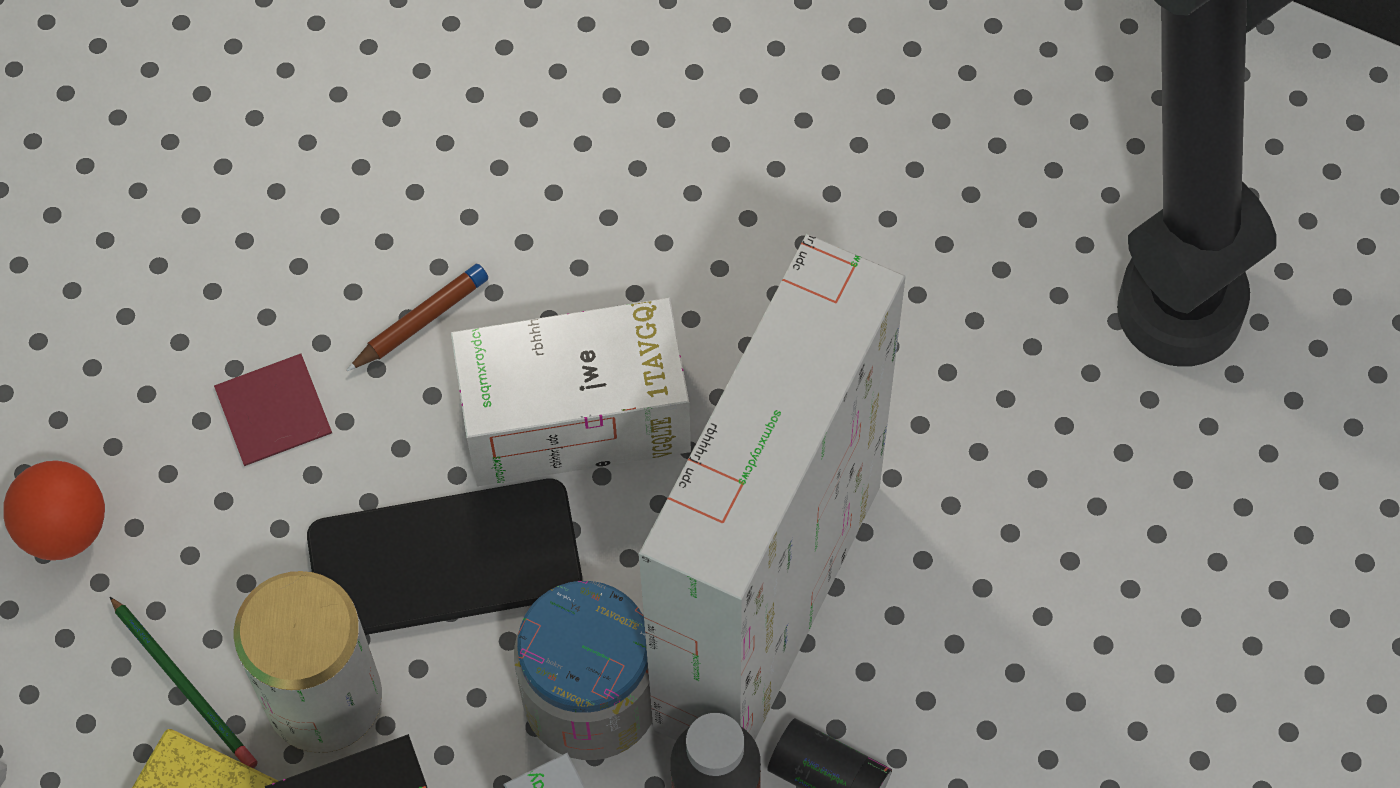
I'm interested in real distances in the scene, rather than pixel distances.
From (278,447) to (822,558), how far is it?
0.341 metres

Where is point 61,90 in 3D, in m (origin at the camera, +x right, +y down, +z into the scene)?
(-0.394, -0.187, 1.828)

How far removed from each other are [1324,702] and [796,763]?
30.2cm

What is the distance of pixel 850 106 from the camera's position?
181.8 cm

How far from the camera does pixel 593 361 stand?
166.9 centimetres

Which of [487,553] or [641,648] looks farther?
[487,553]

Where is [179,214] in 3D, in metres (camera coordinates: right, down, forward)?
(-0.315, -0.109, 1.793)

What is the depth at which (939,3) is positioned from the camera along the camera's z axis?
1847 millimetres

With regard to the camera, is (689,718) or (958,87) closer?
(689,718)

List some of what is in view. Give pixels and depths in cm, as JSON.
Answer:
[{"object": "bottle", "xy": [715, 755], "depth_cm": 152.3}, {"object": "phone", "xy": [449, 554], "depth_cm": 169.4}]

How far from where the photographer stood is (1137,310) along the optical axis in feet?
5.651

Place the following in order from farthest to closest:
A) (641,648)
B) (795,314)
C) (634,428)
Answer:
(634,428), (641,648), (795,314)

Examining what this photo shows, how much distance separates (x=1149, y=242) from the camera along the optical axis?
1656 mm

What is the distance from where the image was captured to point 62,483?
5.461ft

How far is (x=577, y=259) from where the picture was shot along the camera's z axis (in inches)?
70.01

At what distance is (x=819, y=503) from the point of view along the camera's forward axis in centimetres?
150.5

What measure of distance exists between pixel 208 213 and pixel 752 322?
33.7 centimetres

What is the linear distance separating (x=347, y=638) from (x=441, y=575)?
14.2 centimetres
